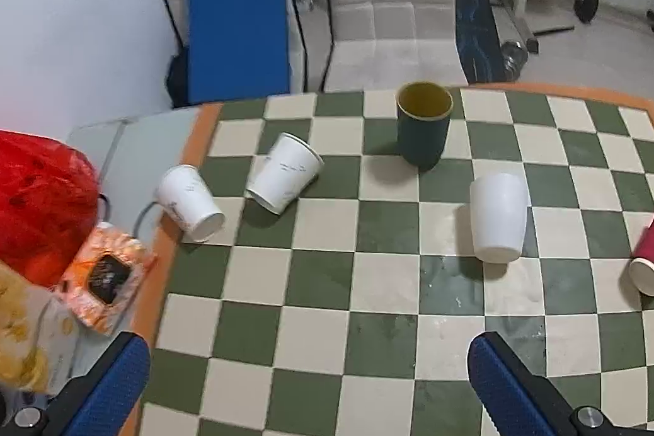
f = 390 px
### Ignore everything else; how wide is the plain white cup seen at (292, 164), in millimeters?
Looks like 59 millimeters.

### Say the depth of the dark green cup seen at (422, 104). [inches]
About 18.4 inches from the camera.

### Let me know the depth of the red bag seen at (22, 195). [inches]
17.4 inches, roughly.

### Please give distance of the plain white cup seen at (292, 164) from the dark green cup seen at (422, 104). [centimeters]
My estimate is 18.5 centimeters.

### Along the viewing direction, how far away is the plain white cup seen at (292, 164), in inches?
Depth: 19.0 inches.

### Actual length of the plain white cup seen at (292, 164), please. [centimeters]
My estimate is 9.8 centimeters.

